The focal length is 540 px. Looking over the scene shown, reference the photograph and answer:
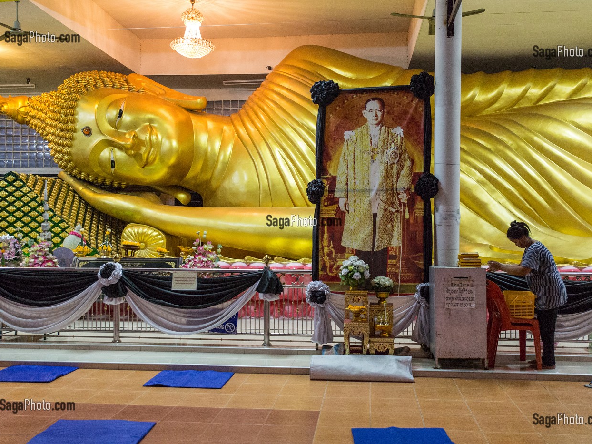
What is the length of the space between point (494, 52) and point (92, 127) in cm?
577

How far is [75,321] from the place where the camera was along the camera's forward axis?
5.32m

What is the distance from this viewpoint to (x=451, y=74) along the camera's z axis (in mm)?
4513

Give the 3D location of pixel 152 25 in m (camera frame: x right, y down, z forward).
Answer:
(-2.20, -3.00, 8.34)

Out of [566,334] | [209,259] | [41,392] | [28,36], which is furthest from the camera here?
[28,36]

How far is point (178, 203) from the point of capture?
30.5ft

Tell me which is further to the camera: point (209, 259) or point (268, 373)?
point (209, 259)

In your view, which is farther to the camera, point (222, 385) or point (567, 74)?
point (567, 74)

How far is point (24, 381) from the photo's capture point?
12.9ft

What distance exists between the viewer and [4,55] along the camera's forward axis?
810cm

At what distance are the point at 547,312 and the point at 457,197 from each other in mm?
1141

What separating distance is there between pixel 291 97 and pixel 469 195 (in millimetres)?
2760

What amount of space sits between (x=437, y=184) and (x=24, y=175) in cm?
637

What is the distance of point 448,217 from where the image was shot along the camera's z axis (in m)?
4.51

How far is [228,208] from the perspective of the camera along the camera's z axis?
7.15 m

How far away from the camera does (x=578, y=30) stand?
703cm

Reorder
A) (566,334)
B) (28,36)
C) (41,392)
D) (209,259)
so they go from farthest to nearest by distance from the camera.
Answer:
1. (28,36)
2. (209,259)
3. (566,334)
4. (41,392)

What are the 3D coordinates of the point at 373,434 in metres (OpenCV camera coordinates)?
(0.40, 1.10, 2.81)

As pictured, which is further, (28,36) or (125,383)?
(28,36)

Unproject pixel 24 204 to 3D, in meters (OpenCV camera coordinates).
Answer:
(-3.94, -0.25, 7.92)

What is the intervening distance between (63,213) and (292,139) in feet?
11.3

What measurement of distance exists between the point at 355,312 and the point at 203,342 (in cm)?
159

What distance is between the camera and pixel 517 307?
4.12 metres
